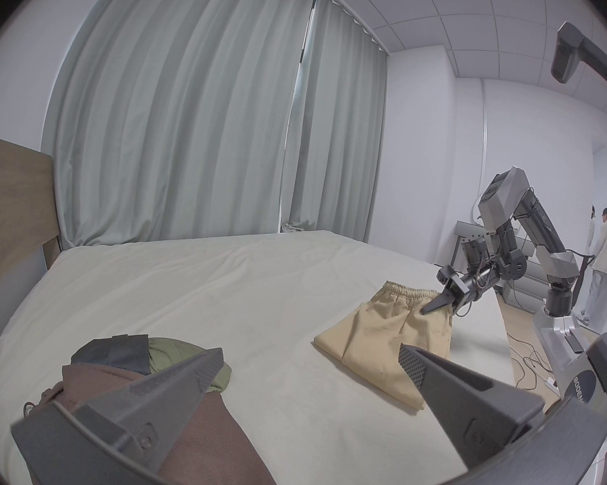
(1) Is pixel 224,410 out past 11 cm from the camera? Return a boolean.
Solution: true
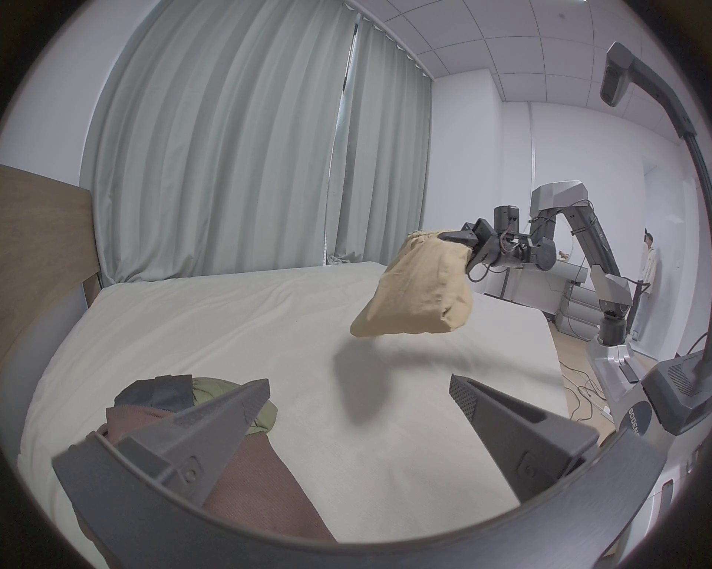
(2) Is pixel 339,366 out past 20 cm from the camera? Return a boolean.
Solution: true
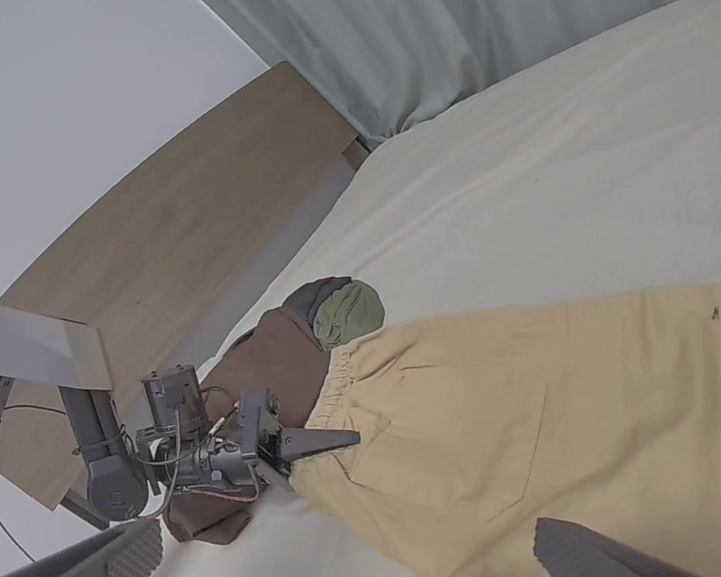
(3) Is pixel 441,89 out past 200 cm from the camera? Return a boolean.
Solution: false
